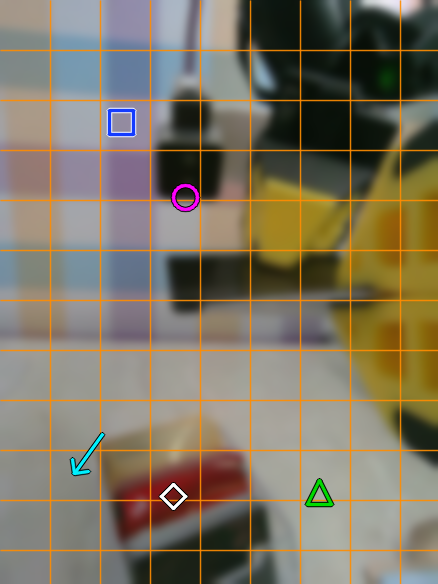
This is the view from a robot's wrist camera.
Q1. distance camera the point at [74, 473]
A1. About 12.7 inches.

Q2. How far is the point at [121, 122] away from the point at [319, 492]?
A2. About 25.4 inches.

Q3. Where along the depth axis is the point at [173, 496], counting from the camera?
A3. About 9.1 inches.

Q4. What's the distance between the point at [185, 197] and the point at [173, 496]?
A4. About 7.7 inches.

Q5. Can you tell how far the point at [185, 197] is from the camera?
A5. About 9.2 inches.

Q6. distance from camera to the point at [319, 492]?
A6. About 12.5 inches.

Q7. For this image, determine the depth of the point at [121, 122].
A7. About 25.2 inches.

